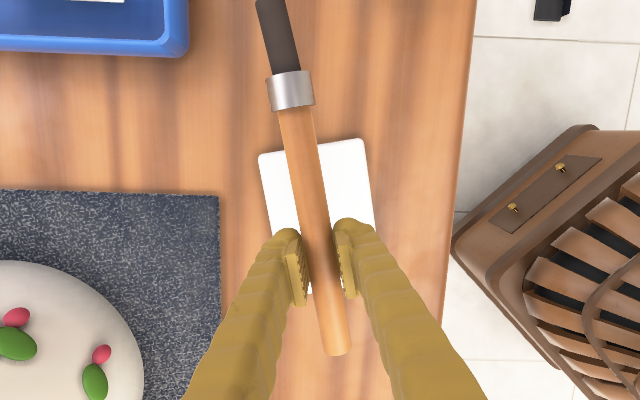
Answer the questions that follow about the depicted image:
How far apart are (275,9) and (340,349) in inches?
8.21

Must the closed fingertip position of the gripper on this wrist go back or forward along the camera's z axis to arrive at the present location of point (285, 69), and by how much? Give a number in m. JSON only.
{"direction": "back", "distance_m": 0.033}

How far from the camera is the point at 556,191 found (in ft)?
2.711

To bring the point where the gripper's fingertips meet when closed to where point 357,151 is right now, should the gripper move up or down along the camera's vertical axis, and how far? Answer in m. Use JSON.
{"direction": "up", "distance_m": 0.076}

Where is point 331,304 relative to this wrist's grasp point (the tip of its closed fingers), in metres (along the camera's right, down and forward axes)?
(0.007, 0.030, -0.006)

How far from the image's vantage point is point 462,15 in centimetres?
28.3

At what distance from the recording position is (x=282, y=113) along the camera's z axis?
0.670ft

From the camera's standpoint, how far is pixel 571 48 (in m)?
0.994

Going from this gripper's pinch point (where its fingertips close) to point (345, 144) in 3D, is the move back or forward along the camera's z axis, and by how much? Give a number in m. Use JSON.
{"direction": "forward", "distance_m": 0.061}

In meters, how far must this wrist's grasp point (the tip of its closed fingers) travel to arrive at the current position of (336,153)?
0.098

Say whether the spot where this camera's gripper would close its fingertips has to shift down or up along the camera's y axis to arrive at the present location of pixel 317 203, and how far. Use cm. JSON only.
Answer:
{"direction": "up", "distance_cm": 3.4}

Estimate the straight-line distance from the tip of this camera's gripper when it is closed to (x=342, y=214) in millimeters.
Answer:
78

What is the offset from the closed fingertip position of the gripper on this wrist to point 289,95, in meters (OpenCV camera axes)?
(-0.017, -0.094, -0.035)

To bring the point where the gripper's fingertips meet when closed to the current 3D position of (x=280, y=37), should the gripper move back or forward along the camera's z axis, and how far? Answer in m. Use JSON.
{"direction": "back", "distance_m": 0.035}

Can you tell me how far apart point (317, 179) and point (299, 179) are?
1.1 cm

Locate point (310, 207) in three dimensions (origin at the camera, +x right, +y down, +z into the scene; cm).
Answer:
(-0.6, 0.4, 21.2)

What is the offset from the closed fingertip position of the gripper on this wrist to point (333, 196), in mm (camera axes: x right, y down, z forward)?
(11, -39, 69)

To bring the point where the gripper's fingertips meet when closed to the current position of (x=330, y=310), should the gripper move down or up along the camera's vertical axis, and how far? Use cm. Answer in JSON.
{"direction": "down", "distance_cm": 3.4}

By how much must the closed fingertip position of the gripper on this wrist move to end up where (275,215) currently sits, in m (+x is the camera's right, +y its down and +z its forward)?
(-0.038, -0.023, 0.071)

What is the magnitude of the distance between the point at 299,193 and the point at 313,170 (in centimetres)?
1.6
